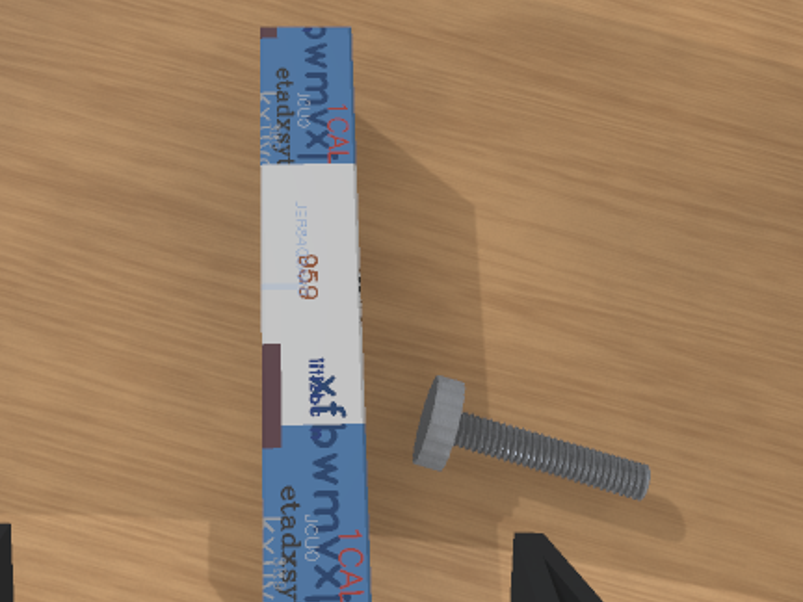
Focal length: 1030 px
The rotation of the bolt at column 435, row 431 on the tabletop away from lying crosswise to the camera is 15 degrees.
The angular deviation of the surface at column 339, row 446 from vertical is 90 degrees.
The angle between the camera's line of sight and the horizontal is 76 degrees.
